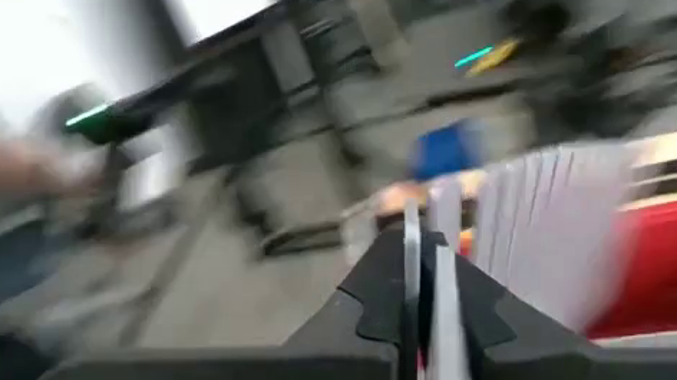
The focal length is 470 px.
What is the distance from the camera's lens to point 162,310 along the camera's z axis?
2145mm

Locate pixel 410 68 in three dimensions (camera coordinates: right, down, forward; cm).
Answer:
(20.9, -34.8, 129.9)

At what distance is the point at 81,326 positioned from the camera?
7.133 feet

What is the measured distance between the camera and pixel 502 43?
119.6 cm

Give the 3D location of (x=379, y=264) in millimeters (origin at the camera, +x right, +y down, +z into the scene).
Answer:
(8, 14, 86)

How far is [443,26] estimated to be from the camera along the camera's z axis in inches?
57.53

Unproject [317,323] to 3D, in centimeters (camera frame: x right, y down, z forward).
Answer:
(-0.3, 1.8, 6.5)

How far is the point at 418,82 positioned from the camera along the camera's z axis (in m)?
1.206

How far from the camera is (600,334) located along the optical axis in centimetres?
63.0

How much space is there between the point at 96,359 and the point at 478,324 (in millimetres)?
47

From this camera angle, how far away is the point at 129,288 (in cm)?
234.3

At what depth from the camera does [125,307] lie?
2.240 m

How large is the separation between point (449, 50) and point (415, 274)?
131.1cm

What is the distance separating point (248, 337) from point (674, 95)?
2.389 meters

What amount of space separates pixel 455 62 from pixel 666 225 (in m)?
0.792

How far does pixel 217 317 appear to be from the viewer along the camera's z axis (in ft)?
6.508

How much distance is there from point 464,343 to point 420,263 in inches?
1.05
